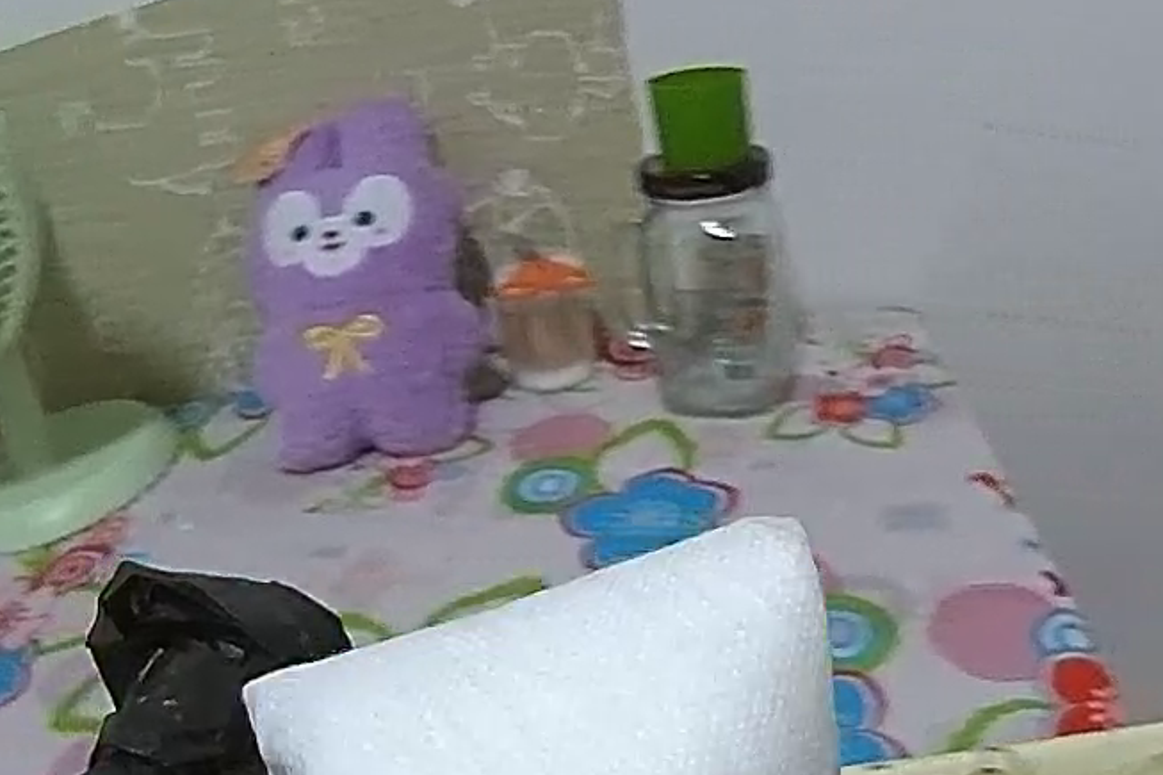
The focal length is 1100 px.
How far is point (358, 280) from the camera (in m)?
0.598
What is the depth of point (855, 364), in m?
0.637
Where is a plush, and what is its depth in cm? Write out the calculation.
Pixel: (365, 355)
Edges: (255, 296), (455, 270)
Size in pixels = sqrt((455 - 255)^2 + (296 - 270)^2) = 202 px
Real size: about 11.9 cm
Depth = focal length * real size / size in pixels = 1100 * 11.9 / 202 = 64.8 cm
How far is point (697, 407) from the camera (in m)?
0.609
